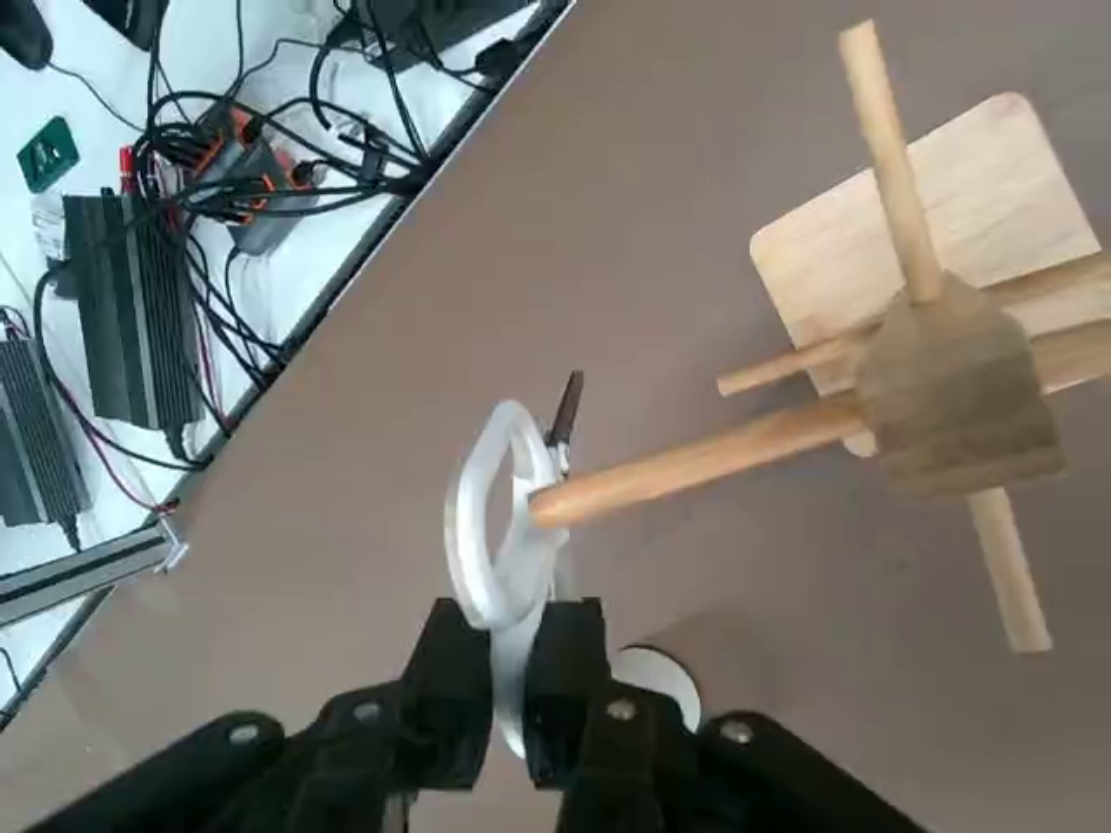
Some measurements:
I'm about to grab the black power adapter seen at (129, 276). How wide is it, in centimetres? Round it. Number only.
12
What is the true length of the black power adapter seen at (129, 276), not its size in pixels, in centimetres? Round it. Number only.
24
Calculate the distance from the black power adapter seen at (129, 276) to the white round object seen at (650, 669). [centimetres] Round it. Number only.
64
